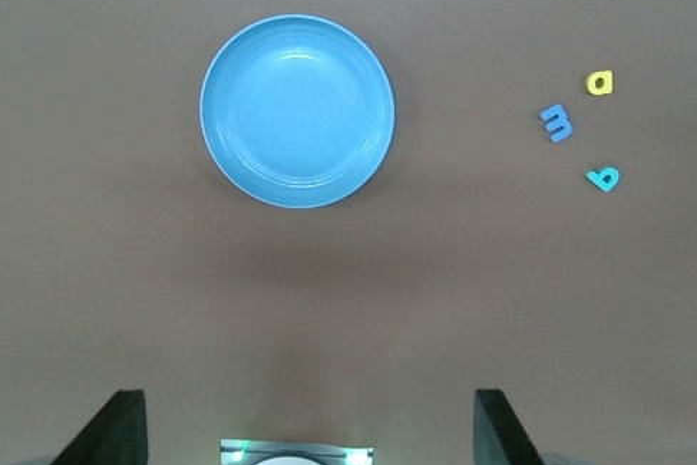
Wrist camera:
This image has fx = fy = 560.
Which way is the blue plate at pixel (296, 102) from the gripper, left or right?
left

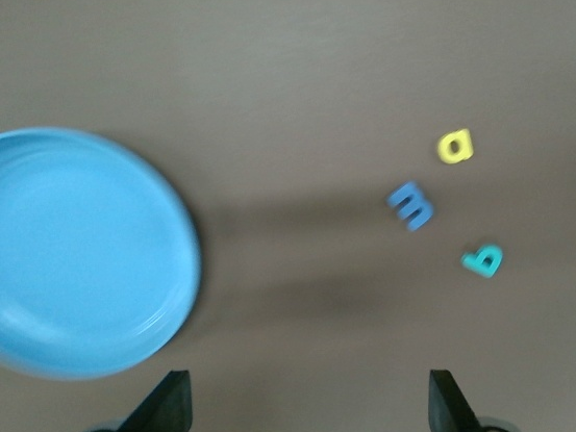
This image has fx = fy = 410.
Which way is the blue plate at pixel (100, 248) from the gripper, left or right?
left

